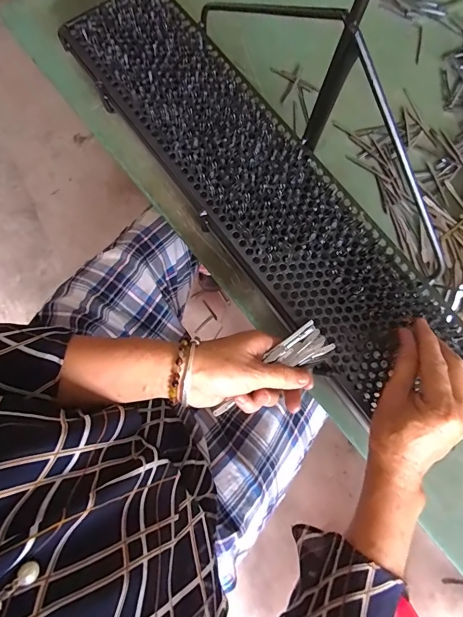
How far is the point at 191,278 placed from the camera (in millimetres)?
580

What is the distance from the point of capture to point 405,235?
471 millimetres

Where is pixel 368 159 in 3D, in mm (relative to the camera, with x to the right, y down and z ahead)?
(188, -206, 486)

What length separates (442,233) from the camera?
0.47 m

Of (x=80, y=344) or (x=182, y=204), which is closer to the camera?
(x=80, y=344)

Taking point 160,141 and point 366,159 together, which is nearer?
point 160,141

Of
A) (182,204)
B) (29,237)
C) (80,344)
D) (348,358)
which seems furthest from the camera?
(29,237)

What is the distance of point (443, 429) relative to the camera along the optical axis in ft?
0.97

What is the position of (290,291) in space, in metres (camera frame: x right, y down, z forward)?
(0.063, -0.020, 0.392)

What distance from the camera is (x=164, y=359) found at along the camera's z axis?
0.32 metres

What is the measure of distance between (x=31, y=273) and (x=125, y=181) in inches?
15.28

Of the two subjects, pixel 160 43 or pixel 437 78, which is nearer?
pixel 160 43

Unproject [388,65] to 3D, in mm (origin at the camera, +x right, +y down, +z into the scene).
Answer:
(233, -362, 507)

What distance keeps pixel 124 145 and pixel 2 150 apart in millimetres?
918

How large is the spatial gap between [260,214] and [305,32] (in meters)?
0.31

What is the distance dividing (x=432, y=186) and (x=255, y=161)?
0.845 feet

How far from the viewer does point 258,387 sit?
0.34 meters

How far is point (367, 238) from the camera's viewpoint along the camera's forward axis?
15.42 inches

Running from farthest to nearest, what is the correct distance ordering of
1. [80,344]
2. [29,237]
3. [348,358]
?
[29,237] > [348,358] > [80,344]

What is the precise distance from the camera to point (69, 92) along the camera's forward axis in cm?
48.9

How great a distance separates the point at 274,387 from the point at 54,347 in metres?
0.19

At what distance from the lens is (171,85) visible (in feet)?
1.35

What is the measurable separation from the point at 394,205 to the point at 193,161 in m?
0.27
